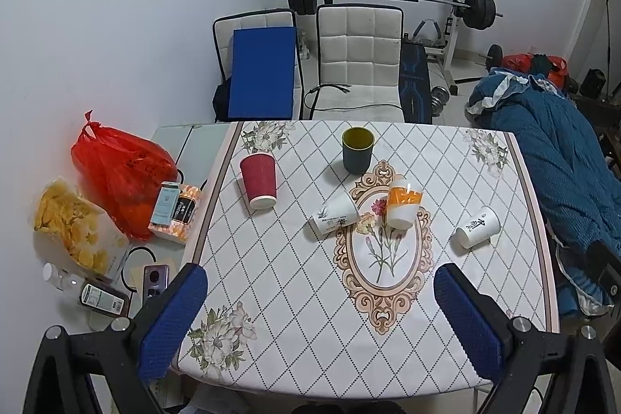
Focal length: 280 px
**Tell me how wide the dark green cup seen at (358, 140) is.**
6.6 centimeters

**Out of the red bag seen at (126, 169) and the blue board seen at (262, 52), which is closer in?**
the red bag

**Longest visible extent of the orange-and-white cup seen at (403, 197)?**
10.7 centimeters

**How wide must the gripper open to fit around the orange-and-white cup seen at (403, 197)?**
7.1 centimeters

